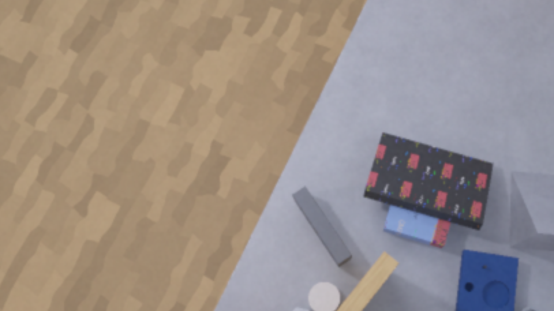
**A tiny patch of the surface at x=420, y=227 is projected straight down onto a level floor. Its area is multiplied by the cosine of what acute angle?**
Approx. 0°.

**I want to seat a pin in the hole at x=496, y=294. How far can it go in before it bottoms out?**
Approx. 8 mm.

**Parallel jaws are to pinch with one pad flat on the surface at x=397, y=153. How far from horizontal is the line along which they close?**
Approx. 69°.

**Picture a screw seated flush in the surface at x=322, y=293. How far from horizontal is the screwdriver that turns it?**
Approx. 90°.

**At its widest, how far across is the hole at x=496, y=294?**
Approx. 39 mm.

